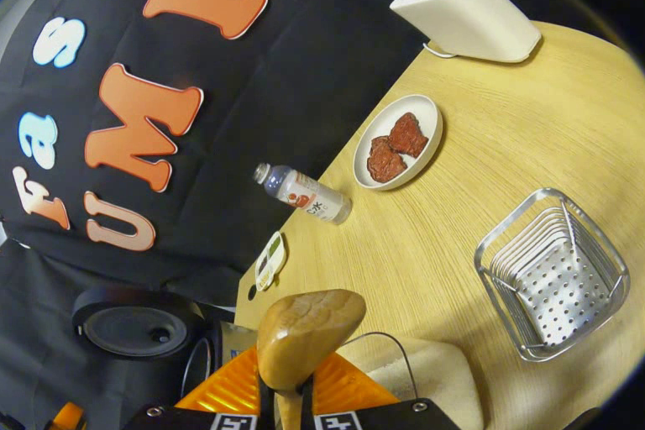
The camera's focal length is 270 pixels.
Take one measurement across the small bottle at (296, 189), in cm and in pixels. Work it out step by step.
True span: about 19.3 cm
Opposite edges: (255, 169), (348, 215)
Apparent span = sqrt((348 - 255)^2 + (215 - 169)^2) = 104 px
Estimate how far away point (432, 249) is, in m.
0.28
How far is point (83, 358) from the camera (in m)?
0.69
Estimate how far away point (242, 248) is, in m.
0.93
